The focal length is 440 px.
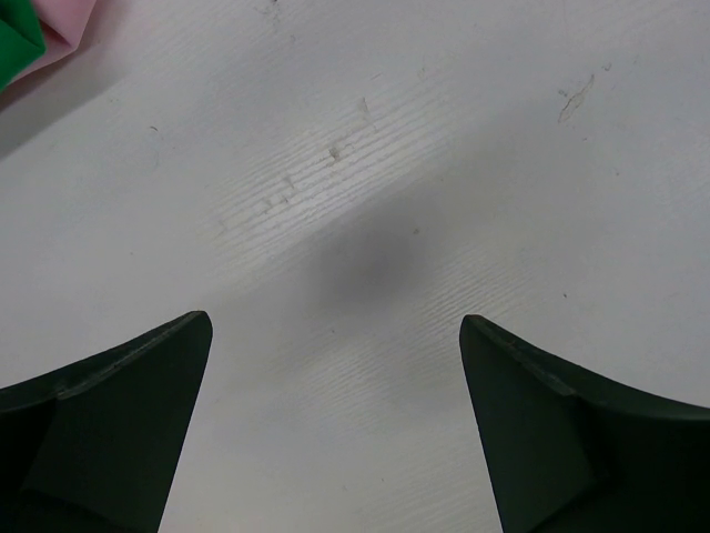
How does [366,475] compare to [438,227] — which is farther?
[366,475]

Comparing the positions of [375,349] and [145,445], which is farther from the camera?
[375,349]

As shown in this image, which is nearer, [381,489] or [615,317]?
[615,317]

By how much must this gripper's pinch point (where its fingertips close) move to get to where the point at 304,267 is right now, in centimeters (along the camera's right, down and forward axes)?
(-2.1, -2.1, 10.1)

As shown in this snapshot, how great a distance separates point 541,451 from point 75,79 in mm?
284

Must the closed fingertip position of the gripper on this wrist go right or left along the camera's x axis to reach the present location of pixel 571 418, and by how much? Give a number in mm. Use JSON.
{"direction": "right", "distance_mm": 44}

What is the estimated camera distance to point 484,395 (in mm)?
124

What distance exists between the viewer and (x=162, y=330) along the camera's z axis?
12.4 cm

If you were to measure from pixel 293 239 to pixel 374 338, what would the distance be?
7.4 centimetres

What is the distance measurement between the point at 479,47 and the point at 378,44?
53 millimetres

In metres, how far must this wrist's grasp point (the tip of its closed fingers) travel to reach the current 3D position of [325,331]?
0.109

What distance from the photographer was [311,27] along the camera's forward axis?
0.748 feet

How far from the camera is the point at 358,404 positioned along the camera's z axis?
0.264 m

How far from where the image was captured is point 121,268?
25.7 centimetres

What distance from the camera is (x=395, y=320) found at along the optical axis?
25.3 cm

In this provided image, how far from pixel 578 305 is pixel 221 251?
208 millimetres

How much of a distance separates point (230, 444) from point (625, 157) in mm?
285

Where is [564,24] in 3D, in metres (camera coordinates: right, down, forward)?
(0.110, -0.128, 0.221)

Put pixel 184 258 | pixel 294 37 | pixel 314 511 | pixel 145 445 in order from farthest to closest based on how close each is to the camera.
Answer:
pixel 314 511 > pixel 184 258 > pixel 294 37 > pixel 145 445

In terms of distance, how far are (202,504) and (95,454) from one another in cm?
23.4

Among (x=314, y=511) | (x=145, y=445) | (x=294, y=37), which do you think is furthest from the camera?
(x=314, y=511)

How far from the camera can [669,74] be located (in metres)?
0.223

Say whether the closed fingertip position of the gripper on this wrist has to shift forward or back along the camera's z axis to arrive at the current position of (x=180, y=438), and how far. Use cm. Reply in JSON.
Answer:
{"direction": "back", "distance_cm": 2.2}

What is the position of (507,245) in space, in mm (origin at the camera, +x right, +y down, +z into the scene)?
(88, -15, 242)

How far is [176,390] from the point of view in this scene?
4.86 inches

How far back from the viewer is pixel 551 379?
88mm

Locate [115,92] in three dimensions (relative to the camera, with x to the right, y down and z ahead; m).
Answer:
(-0.131, -0.101, 0.239)
